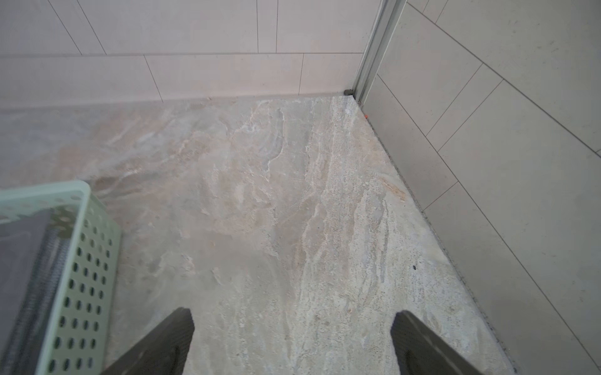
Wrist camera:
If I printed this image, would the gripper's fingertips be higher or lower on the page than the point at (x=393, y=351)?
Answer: Higher.
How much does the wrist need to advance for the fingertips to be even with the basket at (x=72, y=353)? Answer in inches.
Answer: 1.6 in.
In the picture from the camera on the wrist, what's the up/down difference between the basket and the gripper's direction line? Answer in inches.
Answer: Down by 4.4 in.
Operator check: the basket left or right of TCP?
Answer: Left.
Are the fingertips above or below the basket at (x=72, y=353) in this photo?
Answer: Above.
